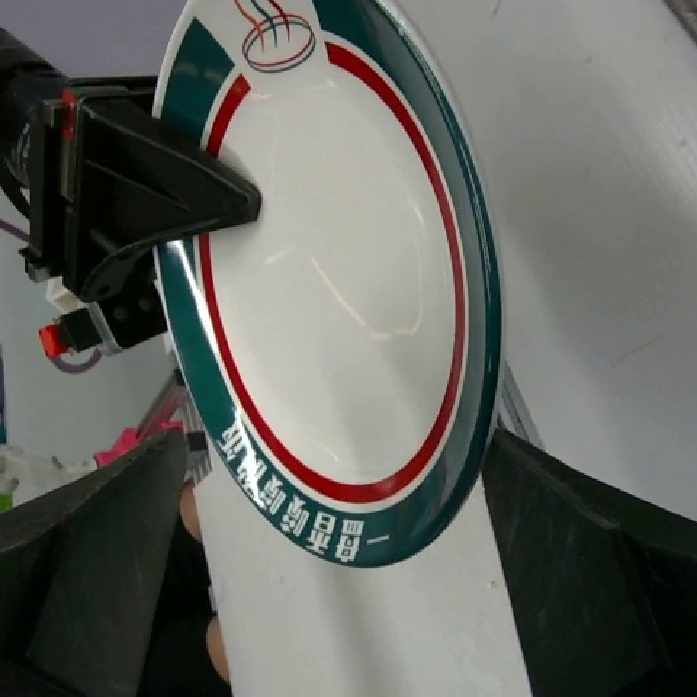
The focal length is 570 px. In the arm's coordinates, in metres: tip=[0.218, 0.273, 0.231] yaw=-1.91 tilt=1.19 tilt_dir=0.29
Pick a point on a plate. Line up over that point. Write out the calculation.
Plate: at (344, 276)
Spot straight below the gripper: (418, 432)
Gap right in the picture ≈ -0.034 m
Gap up in the picture ≈ 0.049 m
Picture right, in the arm's axes = (cos(yaw), sin(yaw)) = (cos(-1.91), sin(-1.91)) = (-0.333, -0.943)
Picture up, in the arm's axes = (-sin(yaw), cos(yaw)) = (0.943, -0.333)
Move = gap right × picture right + gap up × picture up = -0.034 × (-0.333, -0.943) + 0.049 × (0.943, -0.333) = (0.058, 0.016) m
Target = tip + move = (0.218, 0.273) + (0.058, 0.016) = (0.276, 0.289) m
Distance to move = √(0.058² + 0.016²) = 0.060 m
Lined up already (within 0.02 m)? 0.060 ≥ 0.02, so no
